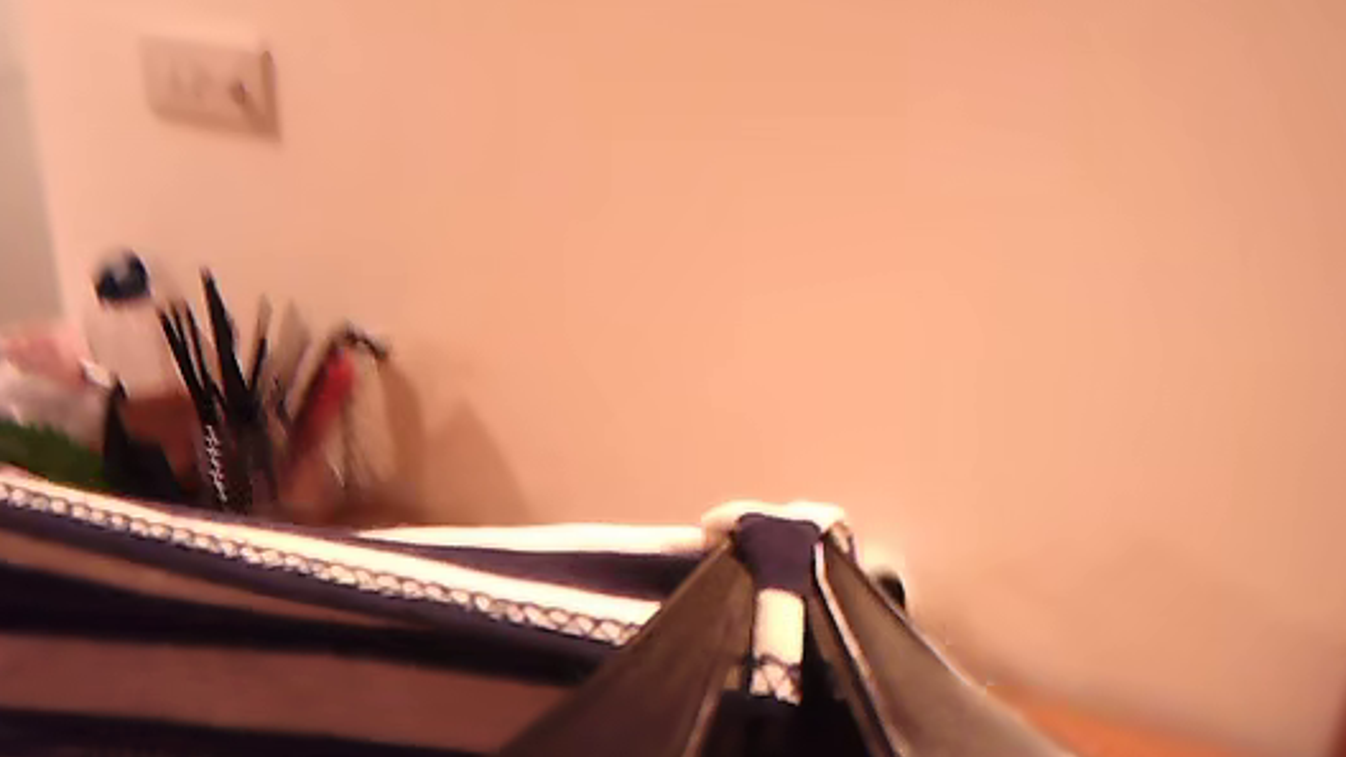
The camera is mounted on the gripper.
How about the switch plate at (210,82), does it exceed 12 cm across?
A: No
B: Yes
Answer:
A
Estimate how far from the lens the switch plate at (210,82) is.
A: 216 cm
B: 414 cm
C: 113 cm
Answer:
C
